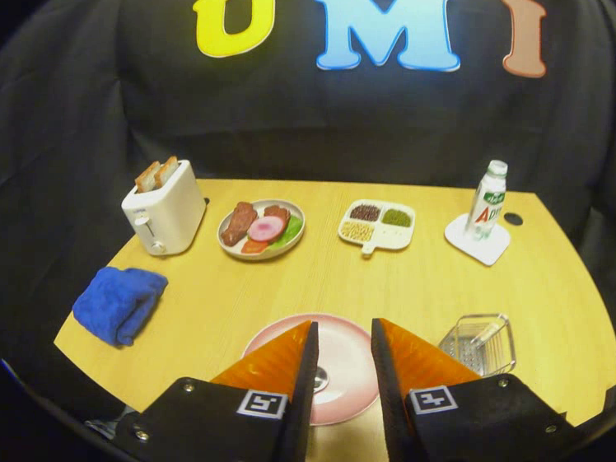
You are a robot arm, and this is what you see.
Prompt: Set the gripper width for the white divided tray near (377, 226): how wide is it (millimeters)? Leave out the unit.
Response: 158

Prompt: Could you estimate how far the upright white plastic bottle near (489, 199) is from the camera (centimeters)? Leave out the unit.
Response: 45.6

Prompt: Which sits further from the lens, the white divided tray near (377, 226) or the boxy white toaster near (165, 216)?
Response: white divided tray

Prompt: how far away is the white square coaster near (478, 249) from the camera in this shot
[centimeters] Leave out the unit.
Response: 50.1

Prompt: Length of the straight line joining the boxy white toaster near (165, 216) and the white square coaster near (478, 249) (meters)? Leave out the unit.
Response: 0.636

